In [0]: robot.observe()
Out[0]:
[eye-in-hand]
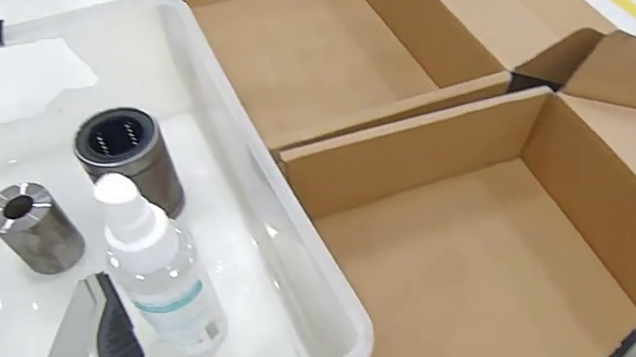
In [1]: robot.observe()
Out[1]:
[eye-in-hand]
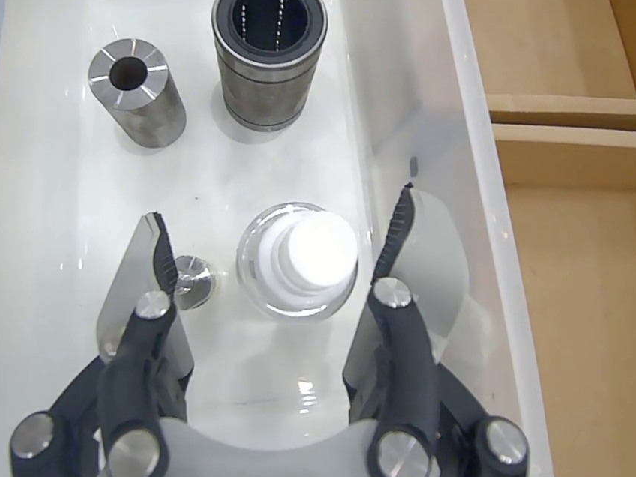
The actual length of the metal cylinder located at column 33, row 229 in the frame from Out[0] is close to 2.4in.
